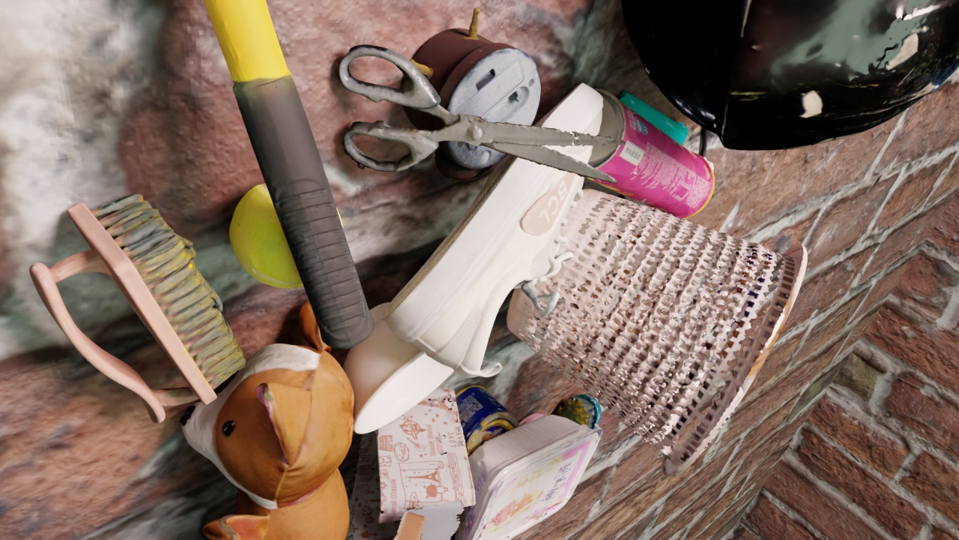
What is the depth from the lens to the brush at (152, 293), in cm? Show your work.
Edge pixels: (67, 211), (236, 372)
Actual size across the line of sight ≈ 13.1 cm
Size in pixels = sqrt((236 - 67)^2 + (372 - 211)^2) = 233 px
Focal length ≈ 690 px
Distance = focal length * actual size / size in pixels = 690 * 13.1 / 233 = 38.8 cm
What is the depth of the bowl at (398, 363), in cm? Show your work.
Edge pixels: (354, 431), (430, 357)
Actual size across the line of sight ≈ 8.3 cm
Size in pixels = sqrt((430 - 354)^2 + (431 - 357)^2) = 106 px
Distance = focal length * actual size / size in pixels = 690 * 8.3 / 106 = 54.0 cm
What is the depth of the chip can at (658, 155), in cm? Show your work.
Edge pixels: (599, 134), (714, 178)
Actual size across the line of sight ≈ 11.3 cm
Size in pixels = sqrt((714 - 599)^2 + (178 - 134)^2) = 123 px
Distance = focal length * actual size / size in pixels = 690 * 11.3 / 123 = 63.4 cm
